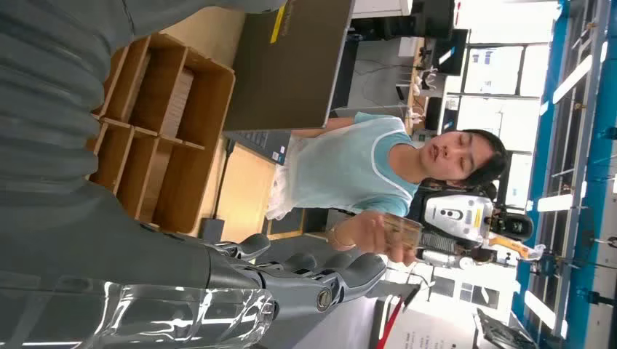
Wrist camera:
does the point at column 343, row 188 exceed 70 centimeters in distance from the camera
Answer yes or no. Yes.
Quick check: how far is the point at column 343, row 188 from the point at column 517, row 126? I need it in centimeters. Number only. 450.8
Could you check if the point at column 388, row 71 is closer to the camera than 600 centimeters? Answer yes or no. Yes.
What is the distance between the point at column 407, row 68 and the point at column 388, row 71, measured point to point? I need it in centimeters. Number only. 21.9
